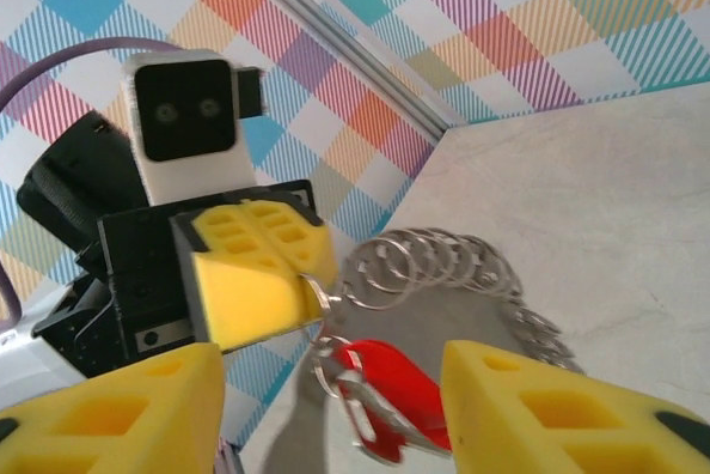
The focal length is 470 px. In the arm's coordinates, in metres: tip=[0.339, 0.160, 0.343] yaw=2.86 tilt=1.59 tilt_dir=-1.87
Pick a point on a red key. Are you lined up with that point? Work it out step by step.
Red key: pixel (395, 384)
Where the gripper would land if lowered straight down: below the picture
Gap right in the picture ≈ -0.019 m
Gap up in the picture ≈ 0.035 m
Picture right, in the arm's axes = (cos(yaw), sin(yaw)) = (cos(2.86), sin(2.86)) = (-0.961, 0.278)
Picture up, in the arm's axes = (-sin(yaw), cos(yaw)) = (-0.278, -0.961)
Move = gap right · picture right + gap up · picture up = -0.019 · (-0.961, 0.278) + 0.035 · (-0.278, -0.961) = (0.009, -0.039) m
Goal = tip + move = (0.339, 0.160) + (0.009, -0.039) = (0.348, 0.121) m
Distance to move = √(0.009² + (-0.039)²) = 0.040 m
Lined up (within 0.02 m)? 0.040 ≥ 0.02, so no
